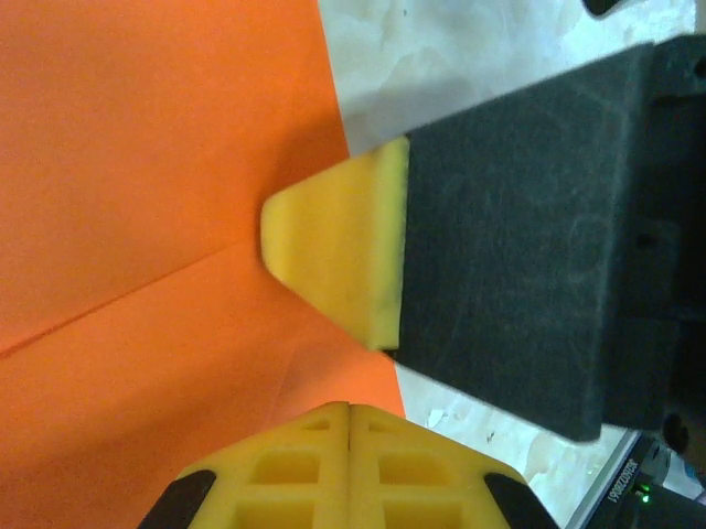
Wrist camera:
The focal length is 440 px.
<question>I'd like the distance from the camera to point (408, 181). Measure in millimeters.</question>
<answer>About 64 millimetres from the camera.</answer>
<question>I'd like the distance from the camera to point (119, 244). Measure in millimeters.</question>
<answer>About 77 millimetres from the camera.</answer>
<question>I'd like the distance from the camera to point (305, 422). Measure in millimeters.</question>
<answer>About 81 millimetres from the camera.</answer>
